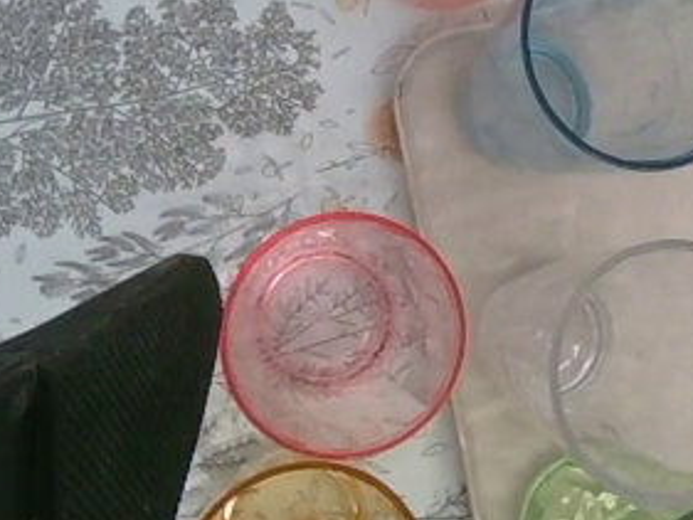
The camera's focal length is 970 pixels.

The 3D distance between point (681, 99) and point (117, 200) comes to 9.1 inches.
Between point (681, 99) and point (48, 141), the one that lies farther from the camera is point (48, 141).
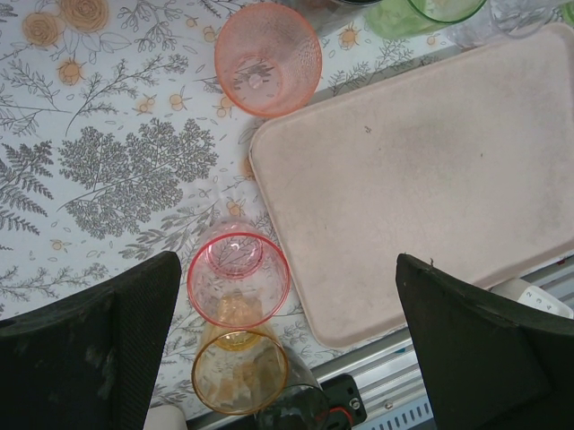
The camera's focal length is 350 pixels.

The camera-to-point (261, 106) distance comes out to 13.5 inches.
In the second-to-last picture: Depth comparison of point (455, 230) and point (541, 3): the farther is point (455, 230).
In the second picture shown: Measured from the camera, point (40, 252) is 13.3 inches away.
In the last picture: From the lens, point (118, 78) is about 12.6 inches away.
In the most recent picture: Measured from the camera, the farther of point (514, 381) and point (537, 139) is point (537, 139).
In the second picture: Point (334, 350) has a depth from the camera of 16.5 inches.
